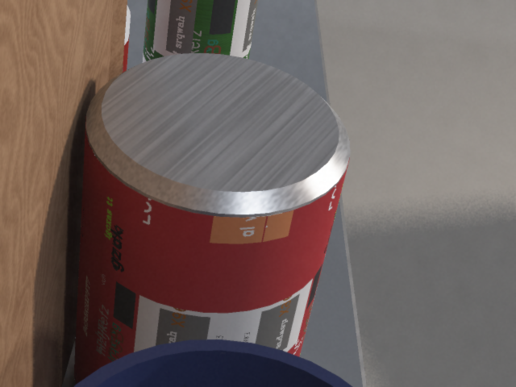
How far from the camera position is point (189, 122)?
0.893 feet

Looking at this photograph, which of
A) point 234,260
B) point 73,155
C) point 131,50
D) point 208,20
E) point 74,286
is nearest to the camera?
point 234,260

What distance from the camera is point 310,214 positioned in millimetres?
264

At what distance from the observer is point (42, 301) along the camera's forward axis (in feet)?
0.870

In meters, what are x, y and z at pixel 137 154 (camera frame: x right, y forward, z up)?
(-0.031, 0.258, 0.010)

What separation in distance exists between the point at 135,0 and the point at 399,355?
3.586 ft

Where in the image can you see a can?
(204,206)

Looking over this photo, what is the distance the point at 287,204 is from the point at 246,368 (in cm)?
6.0

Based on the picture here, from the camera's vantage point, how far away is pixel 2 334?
0.217 metres

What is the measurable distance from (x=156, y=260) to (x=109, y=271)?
2.0 centimetres

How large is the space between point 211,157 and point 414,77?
1983mm

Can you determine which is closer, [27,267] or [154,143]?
[27,267]

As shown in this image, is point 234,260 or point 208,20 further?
point 208,20

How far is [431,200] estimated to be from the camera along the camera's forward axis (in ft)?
6.102

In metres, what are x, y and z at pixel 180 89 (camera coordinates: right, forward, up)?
(-0.022, 0.284, 0.029)

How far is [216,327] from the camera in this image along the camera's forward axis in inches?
10.90

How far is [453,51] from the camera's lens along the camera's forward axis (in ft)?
7.598

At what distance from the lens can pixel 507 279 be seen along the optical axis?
1717mm
